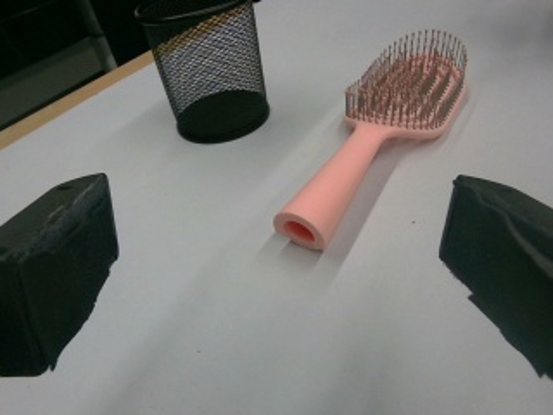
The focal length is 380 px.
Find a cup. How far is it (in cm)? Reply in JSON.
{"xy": [199, 30], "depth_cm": 24.8}
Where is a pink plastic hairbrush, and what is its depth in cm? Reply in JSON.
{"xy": [405, 97], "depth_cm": 26.8}
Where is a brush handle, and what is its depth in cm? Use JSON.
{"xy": [308, 218], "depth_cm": 18.6}
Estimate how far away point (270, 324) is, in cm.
17.8
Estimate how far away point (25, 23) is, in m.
1.54
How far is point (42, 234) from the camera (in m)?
0.07
